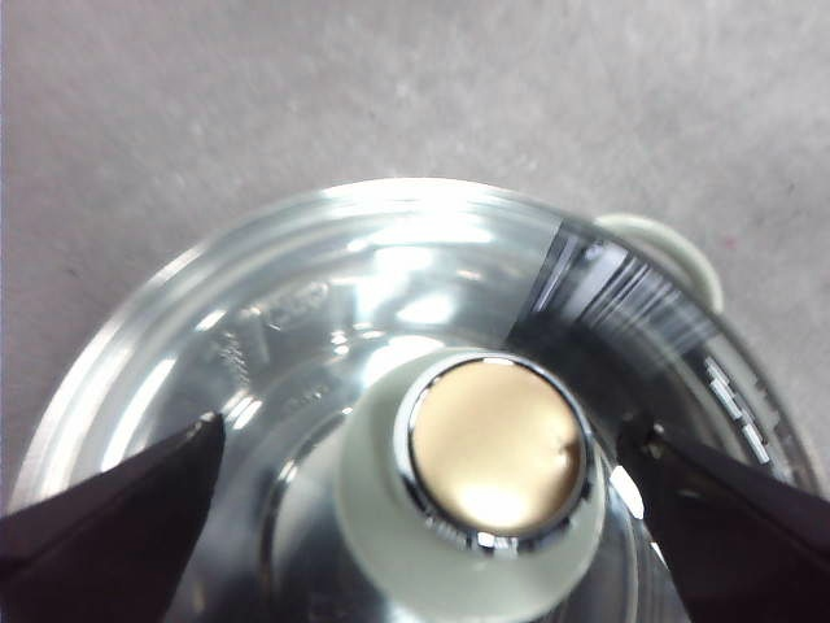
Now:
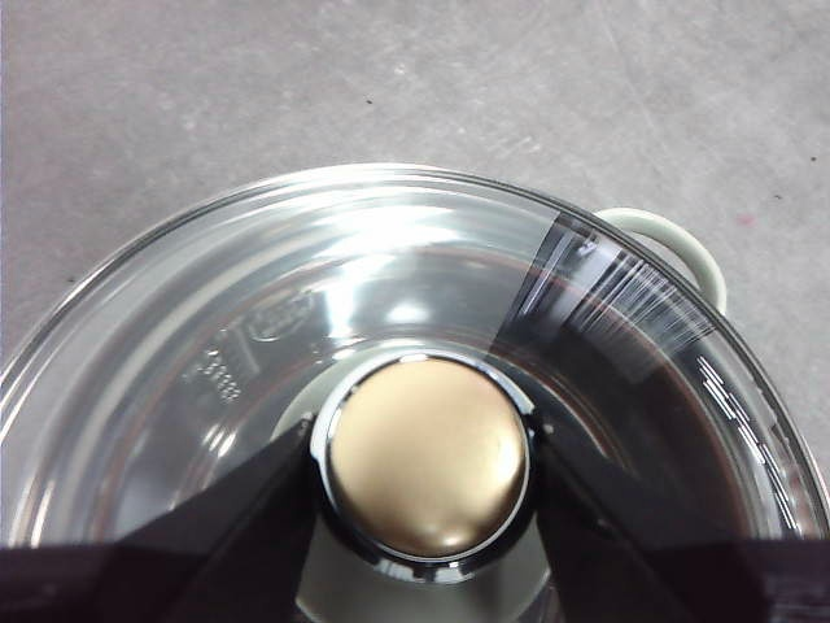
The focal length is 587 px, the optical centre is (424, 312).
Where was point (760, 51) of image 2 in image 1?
[741, 87]
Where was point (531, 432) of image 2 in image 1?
on the gripper
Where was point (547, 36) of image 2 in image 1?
[543, 65]
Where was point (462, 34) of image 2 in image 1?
[462, 58]
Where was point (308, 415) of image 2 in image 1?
moved
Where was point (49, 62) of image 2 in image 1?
[59, 64]
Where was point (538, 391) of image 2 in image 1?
hidden
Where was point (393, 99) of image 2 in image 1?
[396, 115]
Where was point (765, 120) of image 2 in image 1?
[746, 150]
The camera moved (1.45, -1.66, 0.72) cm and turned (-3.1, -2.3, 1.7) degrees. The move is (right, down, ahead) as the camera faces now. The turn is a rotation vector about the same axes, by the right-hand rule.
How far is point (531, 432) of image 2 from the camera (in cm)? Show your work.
In image 1: it moves with the camera, so can't triangulate
Estimated depth: about 11.8 cm
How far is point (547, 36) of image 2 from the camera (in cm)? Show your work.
In image 1: (543, 65)
Lens distortion: small
Corrected for the turn = (543, 65) rotated by (3.1, 2.3, -1.7) degrees = (563, 20)
Disparity in x = 563 - 547 = 16 px
Pixels from centre = 563 - 424 = 139 px
Depth = (focal length * move right - pixels from centre * move ahead) / disparity = (587 * 1.45 - 139 * 0.72) / 16 = (851.15 - 100.08) / 16 = 751.07 / 16 = 46.9 cm
